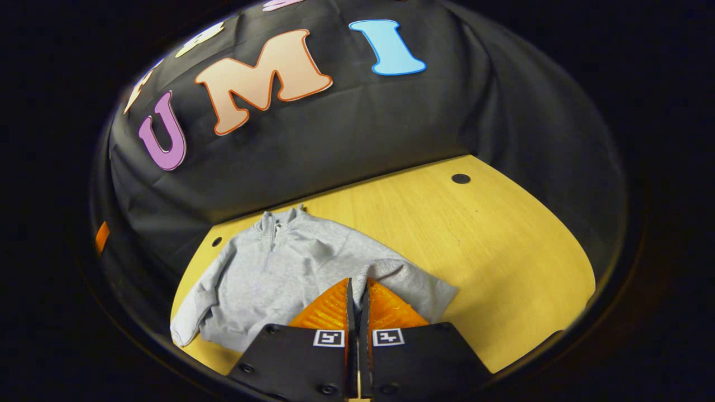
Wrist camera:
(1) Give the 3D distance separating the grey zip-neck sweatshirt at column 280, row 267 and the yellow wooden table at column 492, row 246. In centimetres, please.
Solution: Around 42.3 cm.
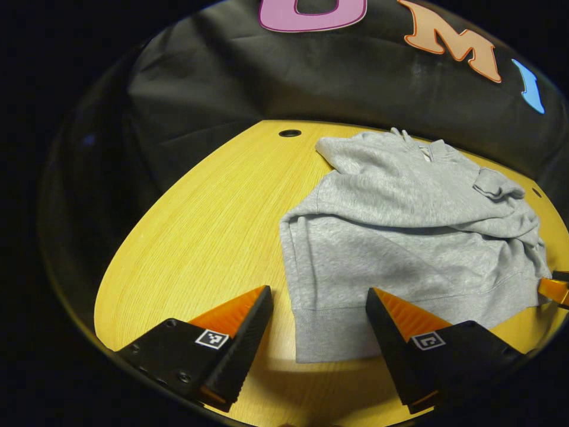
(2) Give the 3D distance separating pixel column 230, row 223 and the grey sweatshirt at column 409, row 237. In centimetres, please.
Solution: Around 19.8 cm.
